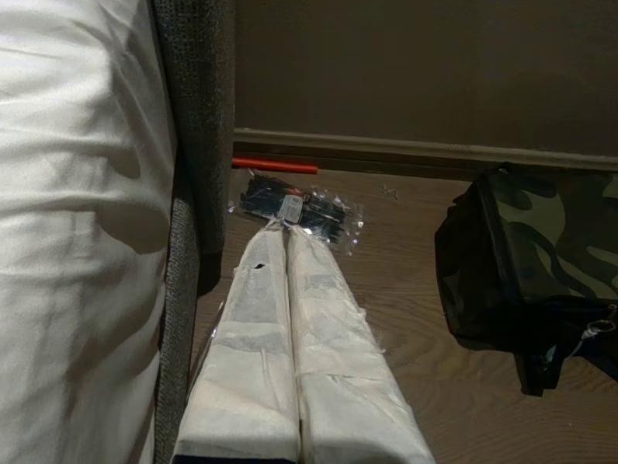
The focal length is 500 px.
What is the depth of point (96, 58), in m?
0.269
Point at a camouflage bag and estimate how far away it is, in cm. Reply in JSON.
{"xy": [585, 252], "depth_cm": 64.7}
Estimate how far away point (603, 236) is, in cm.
65.7
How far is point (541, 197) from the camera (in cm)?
67.3
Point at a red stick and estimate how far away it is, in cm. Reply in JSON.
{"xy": [254, 163], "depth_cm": 90.8}
